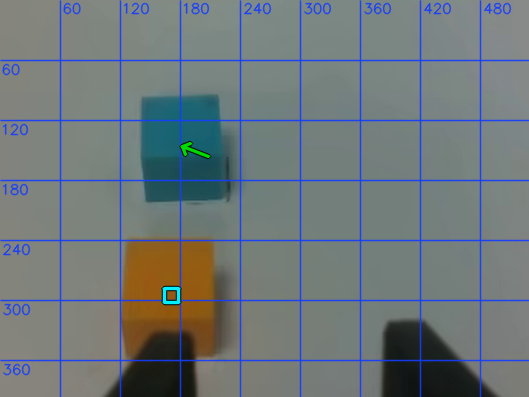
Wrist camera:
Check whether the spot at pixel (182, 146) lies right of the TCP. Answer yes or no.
no
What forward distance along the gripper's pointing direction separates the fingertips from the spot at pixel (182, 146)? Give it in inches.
11 inches
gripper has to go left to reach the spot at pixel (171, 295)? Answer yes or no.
yes
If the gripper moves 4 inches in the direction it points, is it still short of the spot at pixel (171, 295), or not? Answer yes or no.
yes
